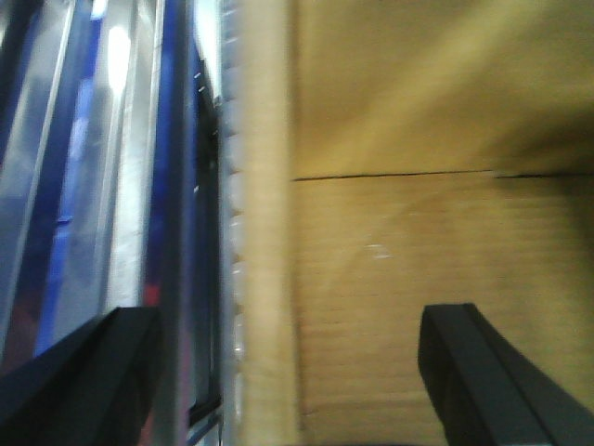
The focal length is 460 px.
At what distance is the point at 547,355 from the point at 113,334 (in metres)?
0.293

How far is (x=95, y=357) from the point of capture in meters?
0.092

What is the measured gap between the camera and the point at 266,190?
14.1 cm

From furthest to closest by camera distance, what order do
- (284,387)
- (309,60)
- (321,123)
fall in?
(321,123) > (309,60) > (284,387)

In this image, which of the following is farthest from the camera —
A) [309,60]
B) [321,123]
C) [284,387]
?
[321,123]

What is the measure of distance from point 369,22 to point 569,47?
0.363 ft

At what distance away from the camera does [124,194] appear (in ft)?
1.085

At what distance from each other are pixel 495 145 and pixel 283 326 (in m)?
0.249

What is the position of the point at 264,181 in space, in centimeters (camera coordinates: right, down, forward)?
(-0.7, -0.6, 14.1)

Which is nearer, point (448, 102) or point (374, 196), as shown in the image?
point (448, 102)

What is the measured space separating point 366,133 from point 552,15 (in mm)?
119

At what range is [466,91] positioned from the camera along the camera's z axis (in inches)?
10.60

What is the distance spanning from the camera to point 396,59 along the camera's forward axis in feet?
0.810

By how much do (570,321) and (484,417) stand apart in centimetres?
28.4

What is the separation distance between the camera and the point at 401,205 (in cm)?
33.8

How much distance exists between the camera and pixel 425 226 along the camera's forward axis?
1.094 ft

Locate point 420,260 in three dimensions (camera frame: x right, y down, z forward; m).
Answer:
(0.094, 0.041, 0.321)

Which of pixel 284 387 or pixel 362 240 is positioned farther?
pixel 362 240

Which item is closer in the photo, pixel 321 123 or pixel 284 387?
pixel 284 387

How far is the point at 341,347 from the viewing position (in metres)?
0.296

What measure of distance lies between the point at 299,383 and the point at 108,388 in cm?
22.7

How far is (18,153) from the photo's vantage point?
346 millimetres

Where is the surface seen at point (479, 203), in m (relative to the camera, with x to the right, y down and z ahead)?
(0.144, 0.000, 0.342)
